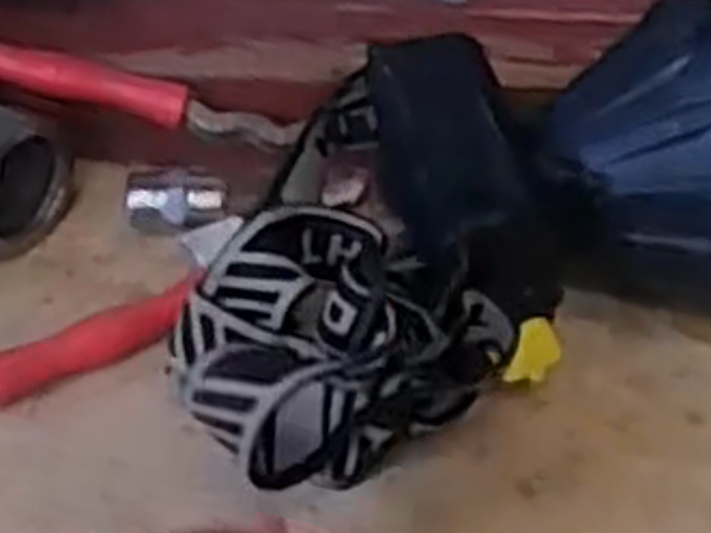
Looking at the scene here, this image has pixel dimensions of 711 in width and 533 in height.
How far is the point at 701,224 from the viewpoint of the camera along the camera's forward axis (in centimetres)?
39.0

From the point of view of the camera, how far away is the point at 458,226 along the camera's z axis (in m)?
0.370

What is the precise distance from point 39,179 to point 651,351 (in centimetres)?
20.1

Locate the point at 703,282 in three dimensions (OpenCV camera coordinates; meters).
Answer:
(0.100, 0.005, 0.409)

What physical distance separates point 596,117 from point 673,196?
3.2cm

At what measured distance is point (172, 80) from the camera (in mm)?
473

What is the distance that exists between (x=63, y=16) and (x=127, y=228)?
0.089m

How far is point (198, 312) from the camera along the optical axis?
0.376 m

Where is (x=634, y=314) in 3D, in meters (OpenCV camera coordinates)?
(0.087, 0.015, 0.446)

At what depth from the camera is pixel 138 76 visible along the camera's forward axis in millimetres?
471

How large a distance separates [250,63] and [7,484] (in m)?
0.166

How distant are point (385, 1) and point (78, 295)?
146mm

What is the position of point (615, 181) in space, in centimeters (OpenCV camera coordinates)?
(7.2, -2.4, 39.4)

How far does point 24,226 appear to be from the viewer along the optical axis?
45.7 cm

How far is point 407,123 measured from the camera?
41.2cm

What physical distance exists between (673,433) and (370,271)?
10.7cm

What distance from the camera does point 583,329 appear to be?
1.453ft

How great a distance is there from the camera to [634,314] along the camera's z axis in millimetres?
446
